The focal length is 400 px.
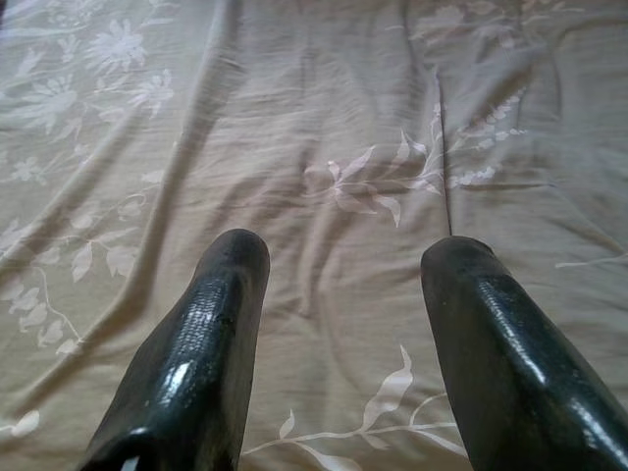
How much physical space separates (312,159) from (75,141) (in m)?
0.268

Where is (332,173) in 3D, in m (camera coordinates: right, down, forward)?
(0.013, -0.059, 0.386)

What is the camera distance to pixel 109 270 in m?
0.363

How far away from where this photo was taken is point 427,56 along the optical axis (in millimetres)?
444

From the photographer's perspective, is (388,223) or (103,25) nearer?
(388,223)

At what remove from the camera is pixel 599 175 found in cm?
36.2

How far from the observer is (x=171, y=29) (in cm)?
49.2

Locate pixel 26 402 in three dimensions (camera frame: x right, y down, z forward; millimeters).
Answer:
(-242, 141, 322)

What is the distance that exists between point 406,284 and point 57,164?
387mm

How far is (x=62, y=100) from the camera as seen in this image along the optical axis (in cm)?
46.0

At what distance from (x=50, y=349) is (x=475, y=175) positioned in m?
0.416

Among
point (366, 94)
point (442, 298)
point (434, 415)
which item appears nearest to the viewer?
point (442, 298)

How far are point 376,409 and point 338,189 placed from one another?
19.5 centimetres

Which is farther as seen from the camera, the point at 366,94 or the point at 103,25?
the point at 103,25

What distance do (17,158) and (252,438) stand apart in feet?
1.287

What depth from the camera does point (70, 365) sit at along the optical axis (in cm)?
33.1

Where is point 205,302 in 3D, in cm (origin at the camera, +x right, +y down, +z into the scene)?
(-1.9, 1.2, 6.7)

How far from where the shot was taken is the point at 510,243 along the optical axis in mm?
344

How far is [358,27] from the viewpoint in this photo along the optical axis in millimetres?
471

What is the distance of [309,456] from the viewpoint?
0.971 feet

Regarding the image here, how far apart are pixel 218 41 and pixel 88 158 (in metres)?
0.205

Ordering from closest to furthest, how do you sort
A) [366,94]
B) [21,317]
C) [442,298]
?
[442,298] → [21,317] → [366,94]

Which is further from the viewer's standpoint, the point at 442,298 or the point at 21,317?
the point at 21,317
